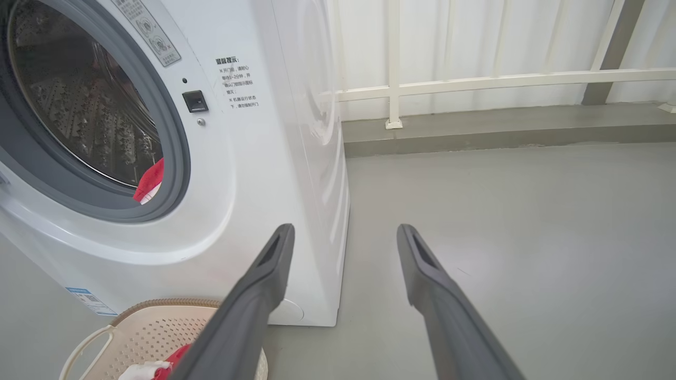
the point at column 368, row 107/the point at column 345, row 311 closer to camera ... The point at column 345, row 311.
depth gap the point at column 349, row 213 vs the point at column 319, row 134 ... 40.2cm.
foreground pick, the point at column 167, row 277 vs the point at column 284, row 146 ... The point at column 284, row 146.
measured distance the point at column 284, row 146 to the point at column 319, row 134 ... 13.9cm.
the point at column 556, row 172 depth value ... 83.5cm.
